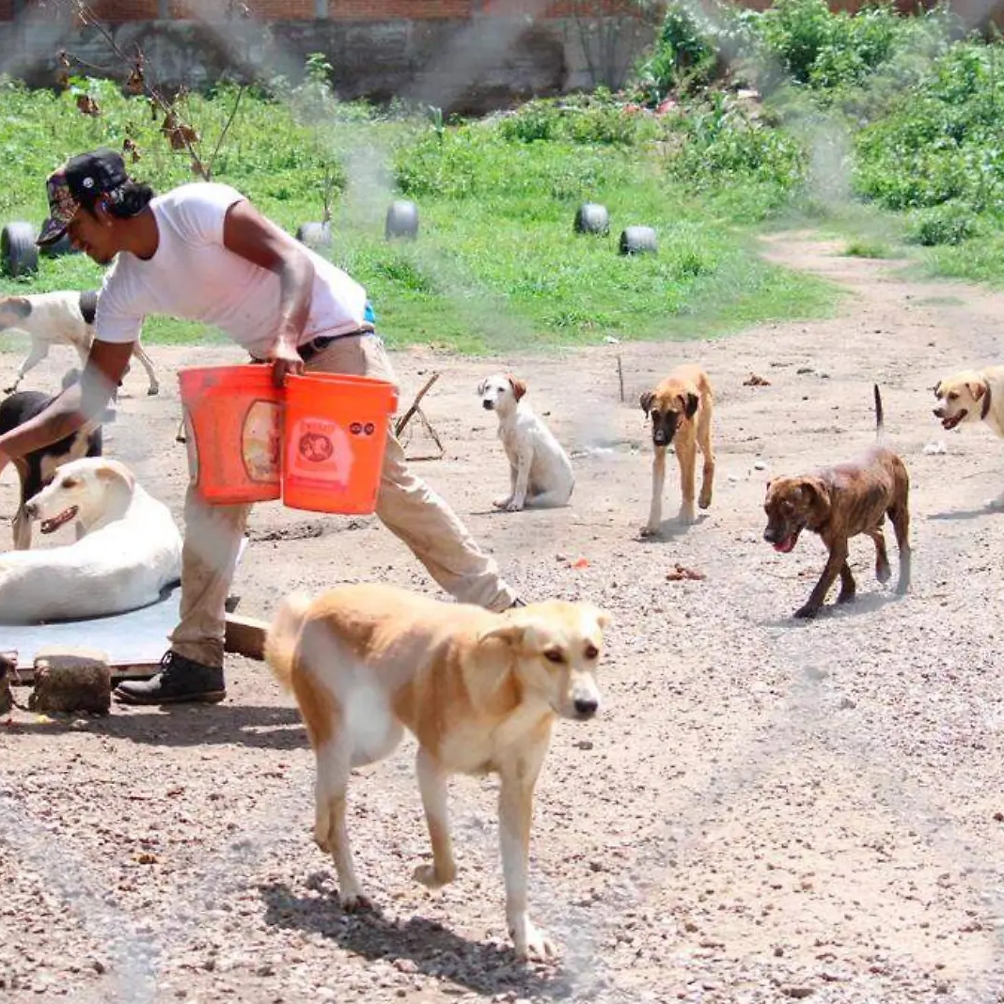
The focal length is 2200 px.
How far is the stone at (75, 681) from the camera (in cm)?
504.3
